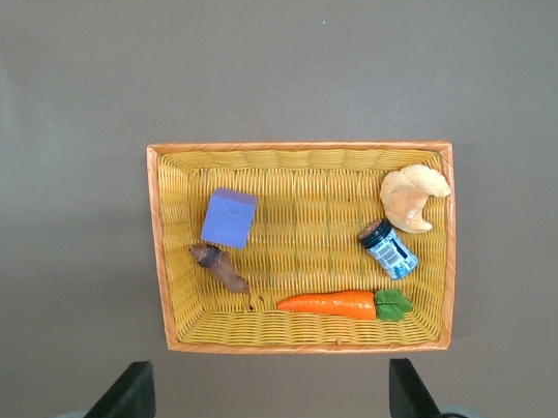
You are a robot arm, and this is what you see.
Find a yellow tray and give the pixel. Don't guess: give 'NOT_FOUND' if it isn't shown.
(297, 340)

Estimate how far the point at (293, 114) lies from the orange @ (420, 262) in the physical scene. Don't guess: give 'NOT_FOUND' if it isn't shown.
NOT_FOUND

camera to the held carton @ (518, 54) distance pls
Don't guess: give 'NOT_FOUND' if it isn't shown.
NOT_FOUND

